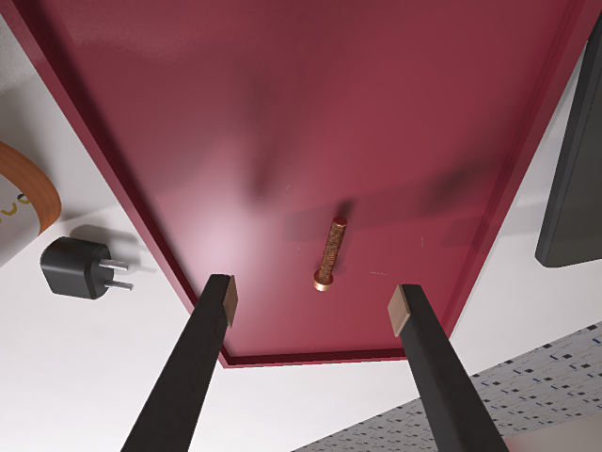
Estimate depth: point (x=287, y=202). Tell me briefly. Close to 0.135 m.
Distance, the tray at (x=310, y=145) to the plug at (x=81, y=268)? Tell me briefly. roughly 0.135 m
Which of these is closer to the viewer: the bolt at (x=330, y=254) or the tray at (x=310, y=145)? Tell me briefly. Pretty sure it's the tray.
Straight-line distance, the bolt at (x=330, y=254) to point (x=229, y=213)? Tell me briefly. Around 0.058 m.
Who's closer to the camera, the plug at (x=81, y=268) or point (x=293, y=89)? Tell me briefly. That's point (x=293, y=89).
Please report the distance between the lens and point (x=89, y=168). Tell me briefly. Roughly 0.127 m from the viewpoint.
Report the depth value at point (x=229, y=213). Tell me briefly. I'd estimate 0.139 m.
